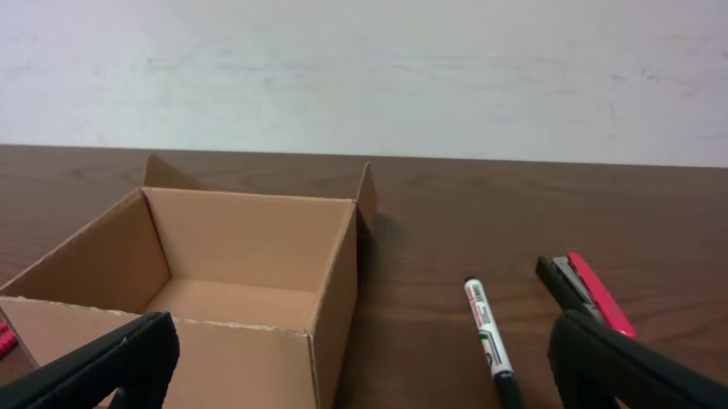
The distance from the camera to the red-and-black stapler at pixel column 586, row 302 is 12.5 inches.
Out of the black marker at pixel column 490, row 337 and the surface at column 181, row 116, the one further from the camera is the surface at column 181, row 116.
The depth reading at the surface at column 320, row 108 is 23.6 inches.
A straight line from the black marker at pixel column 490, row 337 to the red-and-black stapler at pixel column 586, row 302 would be 3.8 inches long.
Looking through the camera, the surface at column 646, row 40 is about 19.7 inches away.
